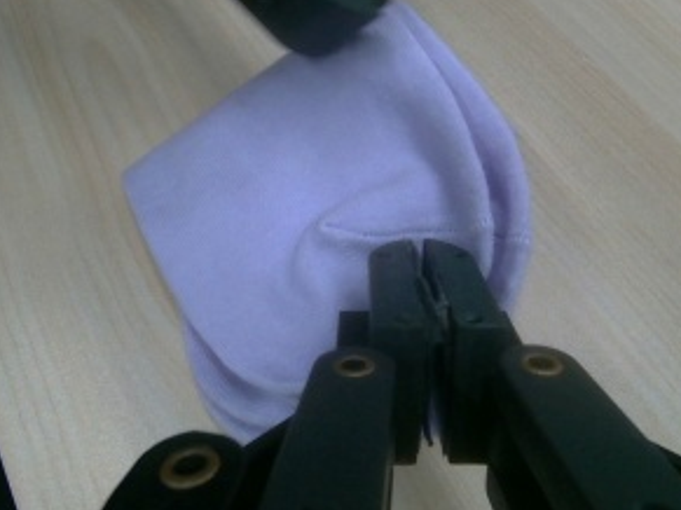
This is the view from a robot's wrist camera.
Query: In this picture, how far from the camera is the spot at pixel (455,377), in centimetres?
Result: The depth is 7.0 cm.
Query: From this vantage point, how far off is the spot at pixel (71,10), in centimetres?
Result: The depth is 17.9 cm.
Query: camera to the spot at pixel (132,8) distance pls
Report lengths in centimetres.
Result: About 17.6 cm.
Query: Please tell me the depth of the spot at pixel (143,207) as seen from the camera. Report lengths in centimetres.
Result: 12.8 cm, roughly.
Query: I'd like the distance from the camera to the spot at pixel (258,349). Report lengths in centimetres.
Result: 10.1 cm from the camera.
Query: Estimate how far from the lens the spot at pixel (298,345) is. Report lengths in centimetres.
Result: About 9.9 cm.
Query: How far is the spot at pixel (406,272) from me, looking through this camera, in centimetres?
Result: The spot at pixel (406,272) sits about 8.5 cm away.
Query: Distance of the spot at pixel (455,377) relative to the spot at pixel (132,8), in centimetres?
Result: Just about 17.0 cm.
